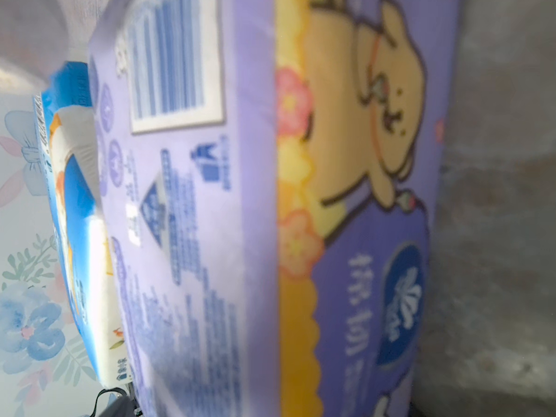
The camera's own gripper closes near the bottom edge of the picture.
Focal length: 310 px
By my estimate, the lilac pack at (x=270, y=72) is 4.5 centimetres from the camera.
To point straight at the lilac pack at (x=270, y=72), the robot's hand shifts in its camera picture up.
